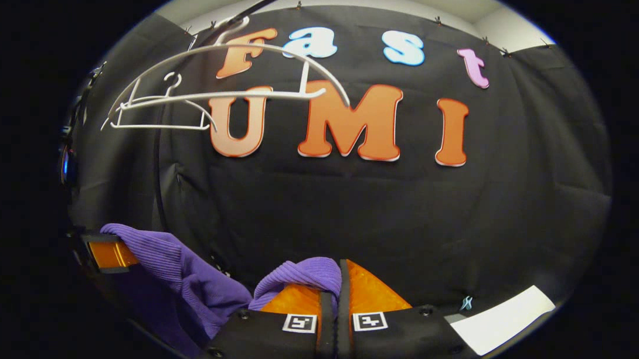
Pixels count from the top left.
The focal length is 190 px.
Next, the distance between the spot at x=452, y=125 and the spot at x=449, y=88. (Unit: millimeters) 197
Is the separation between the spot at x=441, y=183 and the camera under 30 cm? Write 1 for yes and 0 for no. 0
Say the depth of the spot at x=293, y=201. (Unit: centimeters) 69.9
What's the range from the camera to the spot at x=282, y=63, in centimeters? 62.4
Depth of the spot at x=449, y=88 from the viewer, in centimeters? 55.8
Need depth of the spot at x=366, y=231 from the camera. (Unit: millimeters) 684
